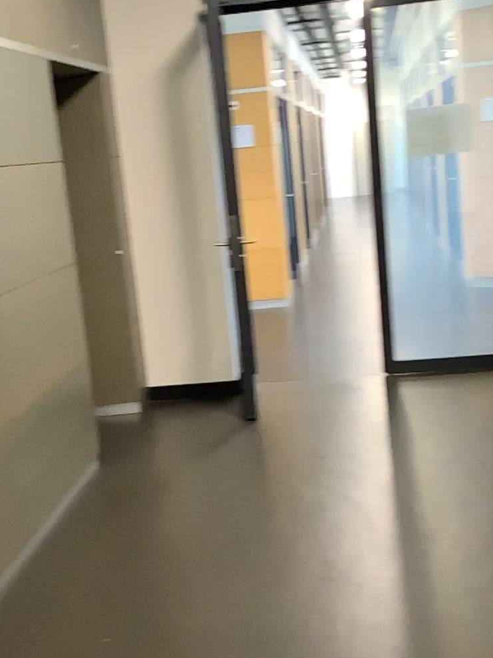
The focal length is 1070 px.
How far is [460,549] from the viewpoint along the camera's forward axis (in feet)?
13.2

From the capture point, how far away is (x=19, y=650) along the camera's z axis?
3.53 m

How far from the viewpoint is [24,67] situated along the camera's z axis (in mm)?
4916

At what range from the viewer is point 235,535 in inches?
173
